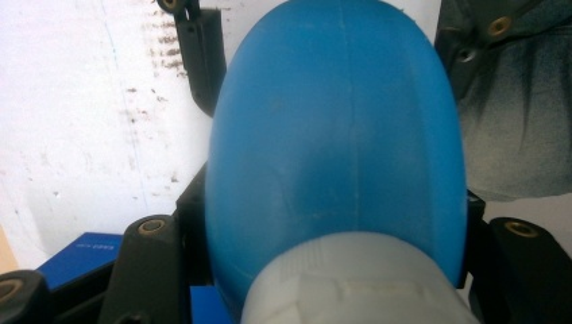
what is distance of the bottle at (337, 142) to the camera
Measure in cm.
6.5 cm.
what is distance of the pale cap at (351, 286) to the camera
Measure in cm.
4.9 cm.
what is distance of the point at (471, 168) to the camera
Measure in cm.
40.1 cm.
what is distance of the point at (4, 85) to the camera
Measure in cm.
30.5 cm.
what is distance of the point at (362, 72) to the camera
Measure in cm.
6.7 cm.
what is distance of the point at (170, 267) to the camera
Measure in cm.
6.0 cm.
